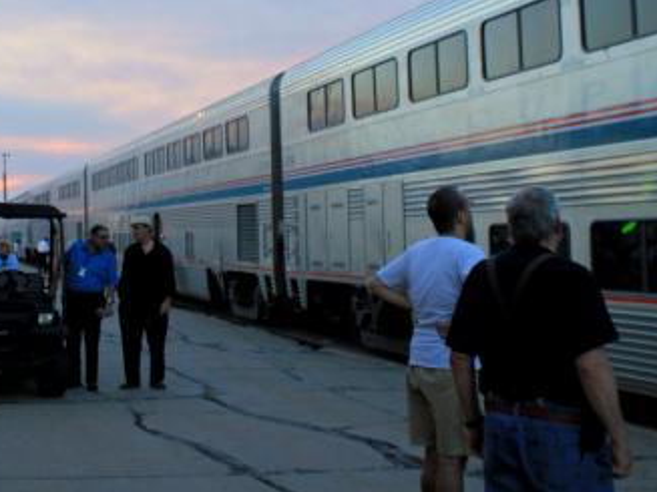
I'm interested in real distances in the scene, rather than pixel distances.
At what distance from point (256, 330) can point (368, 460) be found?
11.7 metres

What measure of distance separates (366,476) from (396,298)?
2622 mm

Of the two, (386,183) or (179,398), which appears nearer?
(179,398)

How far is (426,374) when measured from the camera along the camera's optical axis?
20.1 feet

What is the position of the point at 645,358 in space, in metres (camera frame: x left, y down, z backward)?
(-2.43, 0.85, -9.95)

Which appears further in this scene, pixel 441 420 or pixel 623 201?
pixel 623 201

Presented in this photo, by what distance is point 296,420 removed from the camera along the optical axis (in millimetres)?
10884

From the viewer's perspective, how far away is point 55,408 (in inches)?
441

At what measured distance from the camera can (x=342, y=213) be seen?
54.9ft

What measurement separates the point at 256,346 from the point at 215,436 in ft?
25.4

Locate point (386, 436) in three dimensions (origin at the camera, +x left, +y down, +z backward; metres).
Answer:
(-0.45, 1.51, -10.09)

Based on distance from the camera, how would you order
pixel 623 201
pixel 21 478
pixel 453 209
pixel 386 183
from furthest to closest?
pixel 386 183 > pixel 623 201 > pixel 21 478 > pixel 453 209

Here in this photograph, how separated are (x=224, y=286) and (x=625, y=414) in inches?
522

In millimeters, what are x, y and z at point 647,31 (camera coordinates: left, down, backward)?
(-2509, -1706, -10012)

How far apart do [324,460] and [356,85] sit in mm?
8160

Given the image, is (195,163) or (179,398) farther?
(195,163)

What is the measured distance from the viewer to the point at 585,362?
4323 millimetres

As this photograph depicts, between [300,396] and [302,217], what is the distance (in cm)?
637

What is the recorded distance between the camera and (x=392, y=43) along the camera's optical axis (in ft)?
49.1

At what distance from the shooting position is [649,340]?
9.91m

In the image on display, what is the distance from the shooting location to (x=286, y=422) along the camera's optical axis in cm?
1076

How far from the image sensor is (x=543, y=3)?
11.4 m

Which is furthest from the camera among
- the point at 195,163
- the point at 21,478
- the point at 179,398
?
the point at 195,163
